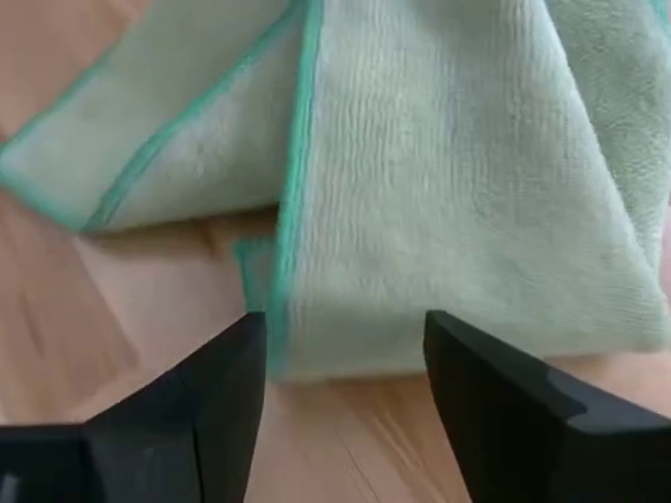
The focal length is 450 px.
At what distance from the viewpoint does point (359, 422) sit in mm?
143

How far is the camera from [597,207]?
0.132 meters

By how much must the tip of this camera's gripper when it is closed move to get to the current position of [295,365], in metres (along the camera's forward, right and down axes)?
(0.017, -0.015, 0.013)

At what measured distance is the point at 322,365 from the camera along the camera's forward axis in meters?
0.128

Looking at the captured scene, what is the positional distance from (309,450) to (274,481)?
1.4 centimetres

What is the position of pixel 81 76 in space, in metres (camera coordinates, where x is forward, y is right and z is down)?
(0.201, -0.117, -0.081)

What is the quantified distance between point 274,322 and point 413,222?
1.87 inches

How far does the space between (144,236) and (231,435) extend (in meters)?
0.118

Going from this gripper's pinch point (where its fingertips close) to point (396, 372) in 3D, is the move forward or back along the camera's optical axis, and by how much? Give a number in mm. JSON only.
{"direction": "forward", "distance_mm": 40}

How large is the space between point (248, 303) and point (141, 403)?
9.4 cm

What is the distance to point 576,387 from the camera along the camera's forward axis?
0.227ft

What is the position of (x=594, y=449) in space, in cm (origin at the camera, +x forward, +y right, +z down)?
(5.4, 3.0, 2.3)

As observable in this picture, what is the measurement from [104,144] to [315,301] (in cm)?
12.5

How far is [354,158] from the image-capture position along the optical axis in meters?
0.130

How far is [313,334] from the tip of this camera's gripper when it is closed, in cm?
1.6

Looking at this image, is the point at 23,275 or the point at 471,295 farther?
the point at 23,275

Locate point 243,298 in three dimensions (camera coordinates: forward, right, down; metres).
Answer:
(0.159, -0.033, 0.017)

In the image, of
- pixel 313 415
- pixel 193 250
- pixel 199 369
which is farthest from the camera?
pixel 193 250

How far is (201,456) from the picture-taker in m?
0.059

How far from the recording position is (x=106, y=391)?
0.145m

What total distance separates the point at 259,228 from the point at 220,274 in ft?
0.076

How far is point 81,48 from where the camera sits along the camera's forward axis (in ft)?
0.694

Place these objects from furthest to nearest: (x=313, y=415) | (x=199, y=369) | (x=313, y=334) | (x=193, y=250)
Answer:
1. (x=193, y=250)
2. (x=313, y=415)
3. (x=313, y=334)
4. (x=199, y=369)

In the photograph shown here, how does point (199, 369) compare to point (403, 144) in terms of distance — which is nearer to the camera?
point (199, 369)

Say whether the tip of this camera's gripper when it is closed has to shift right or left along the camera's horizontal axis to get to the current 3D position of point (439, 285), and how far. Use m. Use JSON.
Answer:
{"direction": "right", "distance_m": 0.025}

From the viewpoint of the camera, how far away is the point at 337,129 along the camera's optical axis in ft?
0.430

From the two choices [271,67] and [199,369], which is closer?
[199,369]
